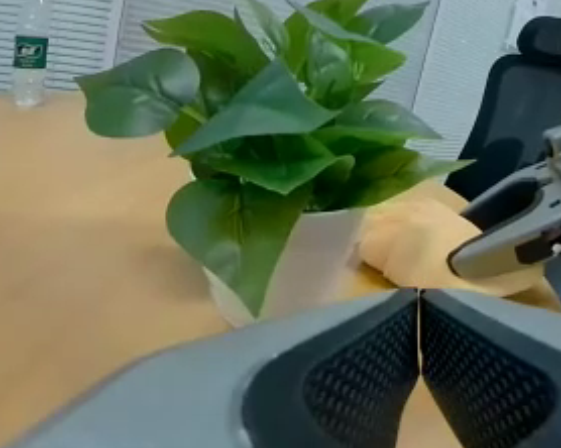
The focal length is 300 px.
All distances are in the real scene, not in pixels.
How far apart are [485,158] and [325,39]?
775 millimetres

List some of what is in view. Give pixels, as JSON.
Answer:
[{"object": "water bottle", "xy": [31, 45]}]

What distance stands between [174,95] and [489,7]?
1.590 meters

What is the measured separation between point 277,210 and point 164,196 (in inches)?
10.28

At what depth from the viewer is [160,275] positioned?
249mm

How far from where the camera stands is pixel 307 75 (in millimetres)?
154

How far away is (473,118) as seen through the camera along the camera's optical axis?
49.69 inches

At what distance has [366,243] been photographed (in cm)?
27.2

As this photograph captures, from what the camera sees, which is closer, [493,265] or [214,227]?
[214,227]

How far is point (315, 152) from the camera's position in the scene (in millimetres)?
133

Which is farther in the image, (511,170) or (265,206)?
(511,170)

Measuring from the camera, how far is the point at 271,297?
0.615 feet

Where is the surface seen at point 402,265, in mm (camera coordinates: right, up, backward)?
(99, -38, -248)

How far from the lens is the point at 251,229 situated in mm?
121

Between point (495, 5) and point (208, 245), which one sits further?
point (495, 5)

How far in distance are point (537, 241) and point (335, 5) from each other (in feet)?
0.730

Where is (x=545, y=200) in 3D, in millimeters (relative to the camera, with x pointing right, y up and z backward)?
(183, 6, -162)

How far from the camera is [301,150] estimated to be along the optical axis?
5.31 inches
